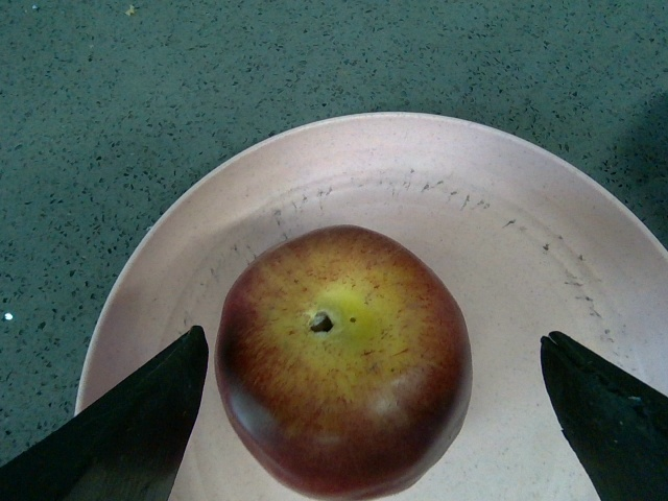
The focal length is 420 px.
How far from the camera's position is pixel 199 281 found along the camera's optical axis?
0.173 metres

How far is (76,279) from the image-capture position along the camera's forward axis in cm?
18.3

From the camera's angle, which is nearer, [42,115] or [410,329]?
[410,329]

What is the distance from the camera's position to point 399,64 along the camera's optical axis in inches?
8.92

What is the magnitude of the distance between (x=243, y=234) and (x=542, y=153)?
0.129 metres

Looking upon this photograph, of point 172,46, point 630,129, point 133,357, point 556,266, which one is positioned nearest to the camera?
point 133,357

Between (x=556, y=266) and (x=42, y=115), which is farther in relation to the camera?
(x=42, y=115)

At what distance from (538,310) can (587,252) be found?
0.031m

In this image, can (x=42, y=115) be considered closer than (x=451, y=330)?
No

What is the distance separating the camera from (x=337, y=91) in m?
0.220

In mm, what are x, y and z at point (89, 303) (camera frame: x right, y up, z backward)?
(-106, -20, -179)

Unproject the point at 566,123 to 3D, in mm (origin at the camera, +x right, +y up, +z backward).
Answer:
(120, 68, -213)

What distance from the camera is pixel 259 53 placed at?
230mm

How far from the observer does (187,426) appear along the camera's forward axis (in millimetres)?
89

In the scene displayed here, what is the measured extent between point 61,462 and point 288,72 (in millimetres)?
210

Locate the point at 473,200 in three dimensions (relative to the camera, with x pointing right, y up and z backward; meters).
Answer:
(0.063, 0.025, -0.186)

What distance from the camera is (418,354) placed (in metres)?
0.098

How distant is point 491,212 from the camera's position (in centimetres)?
18.4

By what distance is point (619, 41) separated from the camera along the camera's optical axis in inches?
9.14

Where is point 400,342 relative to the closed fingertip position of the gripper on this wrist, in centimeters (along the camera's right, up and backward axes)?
(0.7, 0.1, 0.3)

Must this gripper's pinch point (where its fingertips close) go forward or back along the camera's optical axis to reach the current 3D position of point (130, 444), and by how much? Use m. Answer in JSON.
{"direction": "back", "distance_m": 0.031}

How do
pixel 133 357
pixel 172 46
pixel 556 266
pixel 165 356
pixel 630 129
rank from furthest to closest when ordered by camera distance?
pixel 172 46
pixel 630 129
pixel 556 266
pixel 133 357
pixel 165 356

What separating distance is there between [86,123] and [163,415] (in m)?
0.192

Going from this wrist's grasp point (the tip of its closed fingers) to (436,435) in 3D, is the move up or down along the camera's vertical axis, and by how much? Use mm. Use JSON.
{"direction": "down", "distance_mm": 21}

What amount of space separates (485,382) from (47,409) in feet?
0.570

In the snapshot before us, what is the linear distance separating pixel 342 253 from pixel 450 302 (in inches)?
1.27

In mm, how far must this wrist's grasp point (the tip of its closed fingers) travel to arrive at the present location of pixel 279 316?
23
